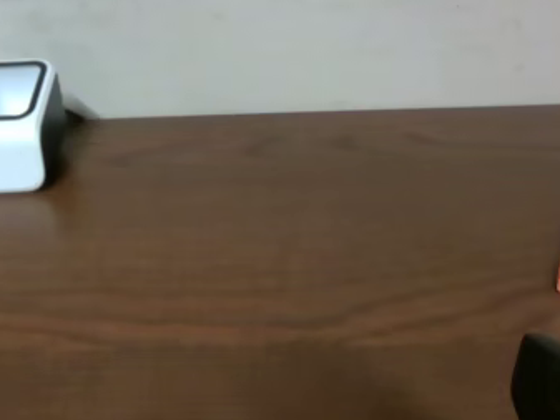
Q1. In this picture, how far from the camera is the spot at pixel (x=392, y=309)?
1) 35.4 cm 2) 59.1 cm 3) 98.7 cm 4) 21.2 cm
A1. 1

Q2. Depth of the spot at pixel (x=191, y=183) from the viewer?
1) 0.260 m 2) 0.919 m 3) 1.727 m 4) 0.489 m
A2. 4

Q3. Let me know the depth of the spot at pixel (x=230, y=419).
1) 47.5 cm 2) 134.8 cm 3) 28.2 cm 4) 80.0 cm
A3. 3

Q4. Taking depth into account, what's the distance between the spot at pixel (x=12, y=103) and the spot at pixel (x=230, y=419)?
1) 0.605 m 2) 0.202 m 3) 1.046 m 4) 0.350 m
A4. 4

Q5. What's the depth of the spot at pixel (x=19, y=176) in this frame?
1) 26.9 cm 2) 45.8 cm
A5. 2

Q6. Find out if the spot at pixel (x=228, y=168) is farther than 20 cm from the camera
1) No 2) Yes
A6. 2

